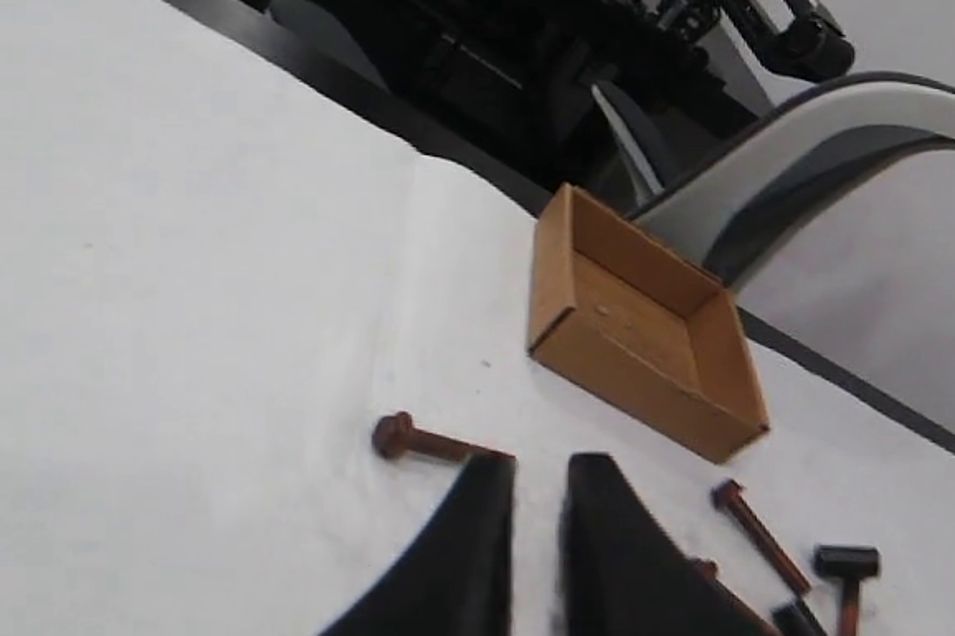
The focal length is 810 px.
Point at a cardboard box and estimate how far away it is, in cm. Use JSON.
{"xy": [630, 321], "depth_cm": 56.2}
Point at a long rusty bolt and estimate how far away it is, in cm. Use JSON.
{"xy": [729, 501], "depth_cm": 46.2}
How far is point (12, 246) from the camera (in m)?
0.29
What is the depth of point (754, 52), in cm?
109.6
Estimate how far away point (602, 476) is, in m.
0.11
